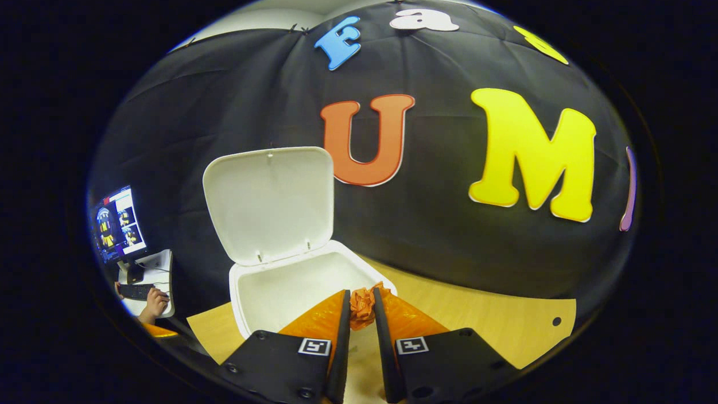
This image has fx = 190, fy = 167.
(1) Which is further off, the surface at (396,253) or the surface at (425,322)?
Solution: the surface at (396,253)
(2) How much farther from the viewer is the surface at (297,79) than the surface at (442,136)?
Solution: 7.8 inches
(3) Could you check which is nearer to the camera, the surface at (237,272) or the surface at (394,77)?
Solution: the surface at (237,272)
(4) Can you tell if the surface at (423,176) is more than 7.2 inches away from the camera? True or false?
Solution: true
